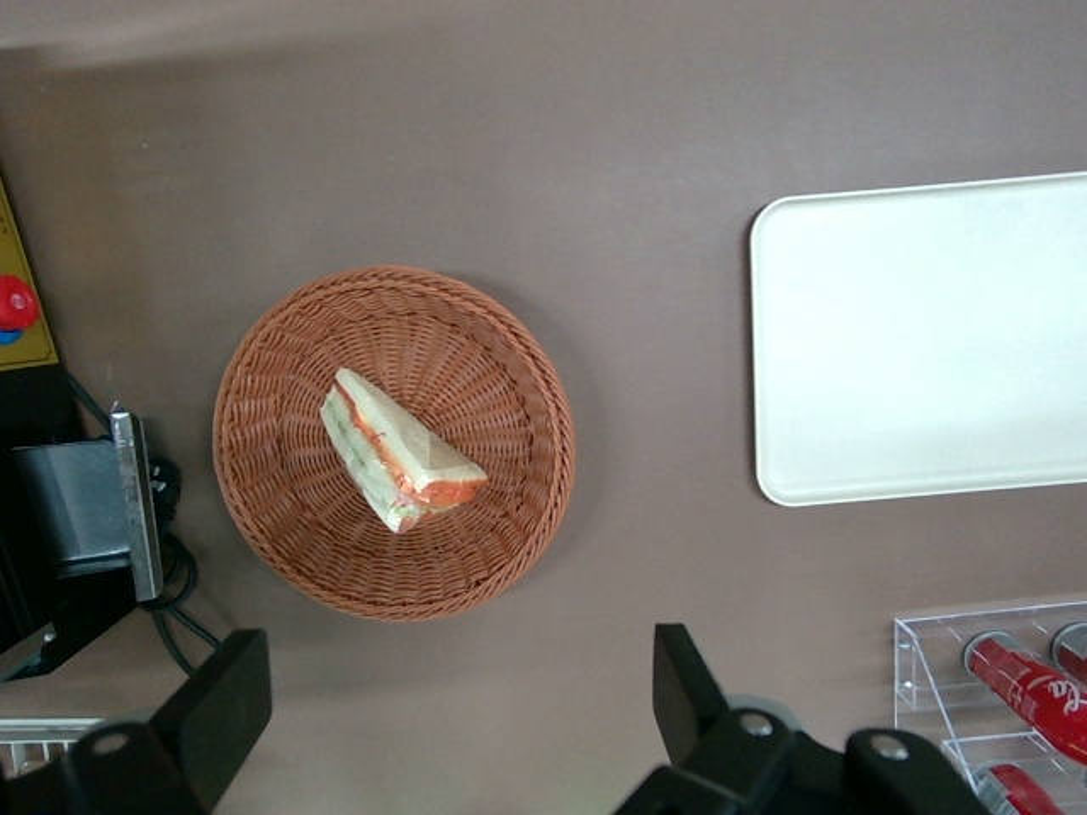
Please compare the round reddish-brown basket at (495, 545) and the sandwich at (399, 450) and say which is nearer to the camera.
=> The sandwich.
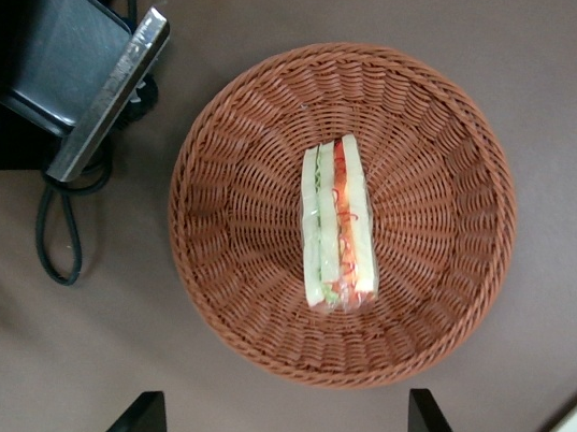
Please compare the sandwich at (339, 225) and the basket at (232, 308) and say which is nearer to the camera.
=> The sandwich.
